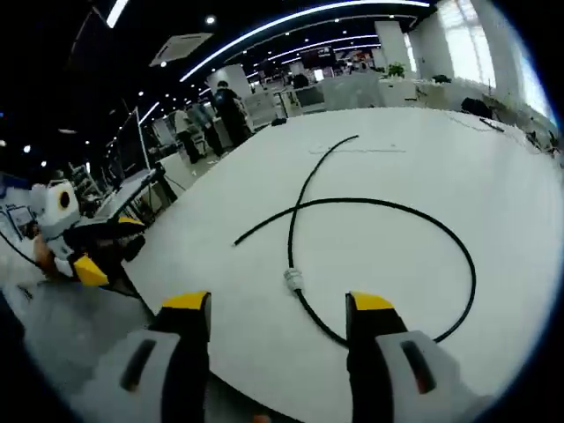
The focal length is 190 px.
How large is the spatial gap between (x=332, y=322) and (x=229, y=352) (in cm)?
12.2

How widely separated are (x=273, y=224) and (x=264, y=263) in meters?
0.072

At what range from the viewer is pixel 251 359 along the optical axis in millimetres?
154

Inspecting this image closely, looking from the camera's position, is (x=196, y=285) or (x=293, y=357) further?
(x=196, y=285)

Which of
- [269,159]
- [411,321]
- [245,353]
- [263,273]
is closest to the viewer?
[411,321]

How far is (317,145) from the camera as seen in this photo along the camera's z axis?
447mm

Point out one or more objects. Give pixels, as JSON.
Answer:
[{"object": "cable", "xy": [388, 203]}]

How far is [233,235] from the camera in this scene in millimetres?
298

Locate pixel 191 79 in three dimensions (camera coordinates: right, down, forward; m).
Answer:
(-2.382, -3.495, 3.514)

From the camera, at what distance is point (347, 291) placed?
0.619 feet

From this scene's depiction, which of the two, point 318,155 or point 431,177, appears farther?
point 318,155

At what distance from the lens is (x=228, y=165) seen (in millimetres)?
498

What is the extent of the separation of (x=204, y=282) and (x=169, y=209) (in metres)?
0.279

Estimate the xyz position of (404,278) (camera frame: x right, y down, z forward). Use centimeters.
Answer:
(14.4, 7.8, 17.4)

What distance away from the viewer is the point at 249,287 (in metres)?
0.223

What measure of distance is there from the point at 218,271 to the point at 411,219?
294mm

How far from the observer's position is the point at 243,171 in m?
0.447

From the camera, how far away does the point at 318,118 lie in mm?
612
